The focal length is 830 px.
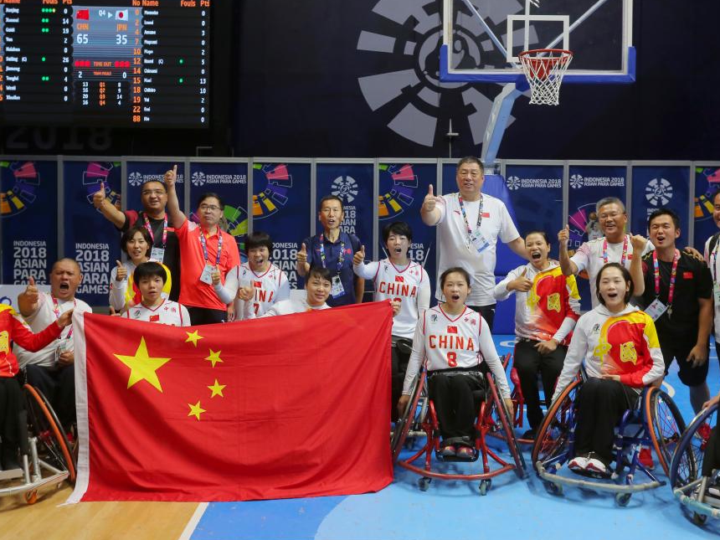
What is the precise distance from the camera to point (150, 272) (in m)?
5.30

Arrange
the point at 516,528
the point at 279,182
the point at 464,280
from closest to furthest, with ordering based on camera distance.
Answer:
the point at 516,528 < the point at 464,280 < the point at 279,182

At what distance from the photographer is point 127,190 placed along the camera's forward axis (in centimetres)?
1187

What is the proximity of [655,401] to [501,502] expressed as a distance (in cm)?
109

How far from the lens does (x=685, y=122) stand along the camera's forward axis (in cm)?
1234

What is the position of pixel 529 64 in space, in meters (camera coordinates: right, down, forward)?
(1.87, -2.26, 9.10)

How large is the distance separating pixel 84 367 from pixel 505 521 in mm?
2581

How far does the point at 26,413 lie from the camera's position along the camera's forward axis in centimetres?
490

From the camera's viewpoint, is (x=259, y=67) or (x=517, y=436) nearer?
(x=517, y=436)

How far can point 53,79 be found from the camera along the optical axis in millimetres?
11178

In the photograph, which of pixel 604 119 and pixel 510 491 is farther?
pixel 604 119

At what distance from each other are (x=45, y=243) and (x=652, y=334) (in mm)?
9382

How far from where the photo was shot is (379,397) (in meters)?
5.15

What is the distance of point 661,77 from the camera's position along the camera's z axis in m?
12.3

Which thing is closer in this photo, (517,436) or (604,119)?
(517,436)

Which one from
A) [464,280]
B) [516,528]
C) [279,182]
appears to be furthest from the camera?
[279,182]

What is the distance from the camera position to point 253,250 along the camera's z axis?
6.12 meters

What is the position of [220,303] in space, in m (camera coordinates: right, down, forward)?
(-1.03, 0.25, 6.15)

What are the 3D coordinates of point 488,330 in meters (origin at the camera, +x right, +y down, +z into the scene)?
(0.83, 0.39, 5.35)

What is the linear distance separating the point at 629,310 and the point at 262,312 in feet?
8.45

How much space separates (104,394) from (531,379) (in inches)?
109

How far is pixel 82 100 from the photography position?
11220 millimetres

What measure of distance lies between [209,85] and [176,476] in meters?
7.67
